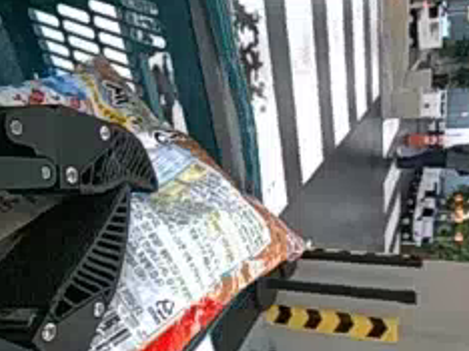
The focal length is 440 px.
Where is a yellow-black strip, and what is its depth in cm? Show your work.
Position in the image: (325, 321)
Opposite edges: (267, 315), (398, 331)
Size in the image = √((398 − 267)² + (331 − 315)²) = 132 px
Real size ≈ 78.3 cm
Depth = focal length × real size ÷ size in the image = 440 × 78.3 ÷ 132 = 261.0 cm
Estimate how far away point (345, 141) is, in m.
4.178
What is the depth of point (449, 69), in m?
12.117
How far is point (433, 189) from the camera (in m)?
10.010
